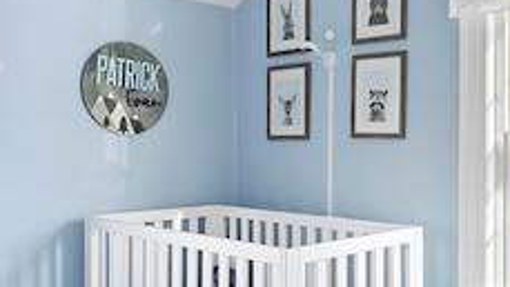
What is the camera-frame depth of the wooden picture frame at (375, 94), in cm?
311.1
